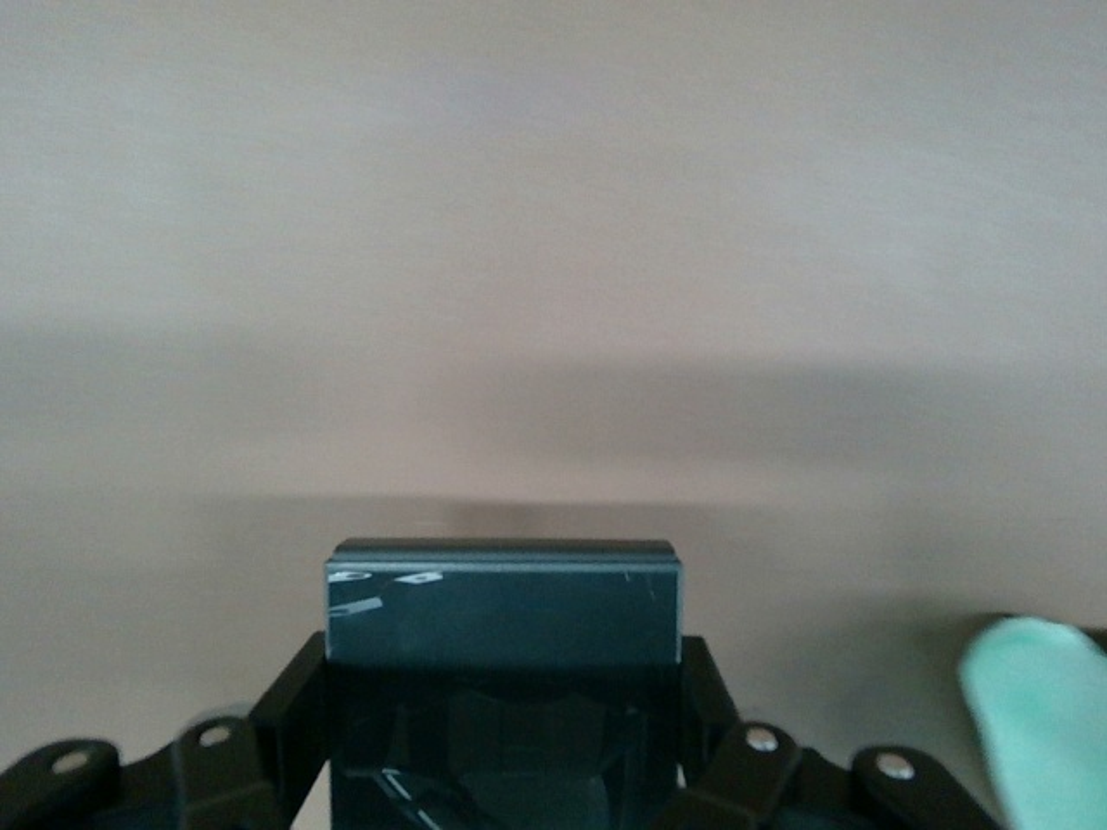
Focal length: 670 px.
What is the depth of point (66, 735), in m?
0.212
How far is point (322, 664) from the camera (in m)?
0.139
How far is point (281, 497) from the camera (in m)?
0.203
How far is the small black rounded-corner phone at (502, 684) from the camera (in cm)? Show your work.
Physical span ~ 7.1 cm
Endpoints: (327, 684), (677, 684)
Span in the image = 677 - 327 = 350 px
Distance from the camera = focal length * physical span / span in the image = 670 * 7.1 / 350 = 13.6 cm
